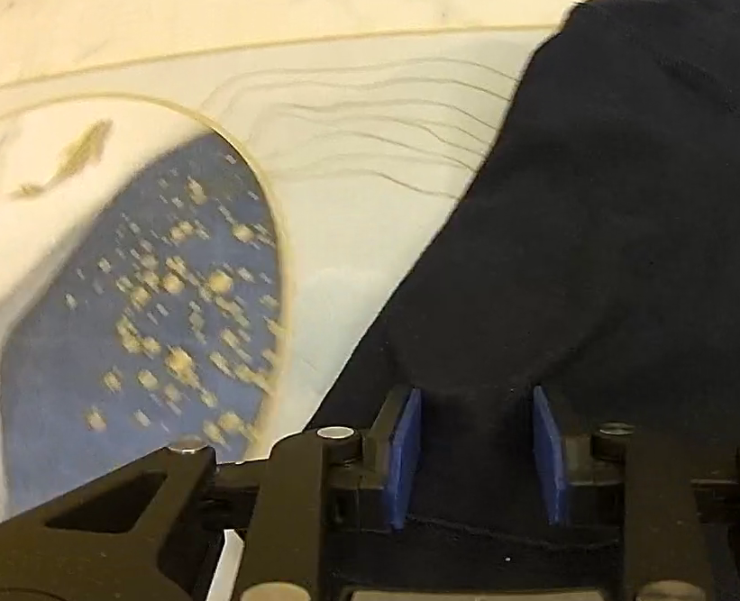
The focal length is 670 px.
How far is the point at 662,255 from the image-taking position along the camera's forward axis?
0.587ft

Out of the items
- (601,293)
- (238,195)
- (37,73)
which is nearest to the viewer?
(601,293)

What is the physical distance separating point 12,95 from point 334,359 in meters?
0.235

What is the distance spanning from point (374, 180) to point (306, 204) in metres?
0.025

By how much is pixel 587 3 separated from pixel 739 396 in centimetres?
18.3

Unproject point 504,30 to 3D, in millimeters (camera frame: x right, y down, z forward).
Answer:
(55, -114, 268)

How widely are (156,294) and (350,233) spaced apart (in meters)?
0.066

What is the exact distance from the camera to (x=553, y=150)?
202 millimetres

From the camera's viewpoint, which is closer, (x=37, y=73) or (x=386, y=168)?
(x=386, y=168)

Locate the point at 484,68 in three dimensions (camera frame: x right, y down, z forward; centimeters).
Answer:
(4.4, -9.1, 25.5)

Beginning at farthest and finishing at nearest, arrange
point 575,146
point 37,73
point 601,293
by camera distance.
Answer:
point 37,73 → point 575,146 → point 601,293

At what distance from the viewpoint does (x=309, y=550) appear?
0.073m

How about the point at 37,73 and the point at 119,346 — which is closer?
the point at 119,346

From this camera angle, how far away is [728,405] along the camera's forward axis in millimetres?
150

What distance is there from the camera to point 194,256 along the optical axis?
0.729ft

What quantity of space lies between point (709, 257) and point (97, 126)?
243mm

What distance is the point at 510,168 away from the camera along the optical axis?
0.202 m

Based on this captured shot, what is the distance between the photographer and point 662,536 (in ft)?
0.227

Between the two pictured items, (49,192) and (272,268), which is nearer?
(272,268)

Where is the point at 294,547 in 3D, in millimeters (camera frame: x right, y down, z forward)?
(-9, 28, 74)

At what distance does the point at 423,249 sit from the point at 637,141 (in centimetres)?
7.8

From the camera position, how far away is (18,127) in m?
0.283

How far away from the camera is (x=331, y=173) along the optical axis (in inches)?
9.19
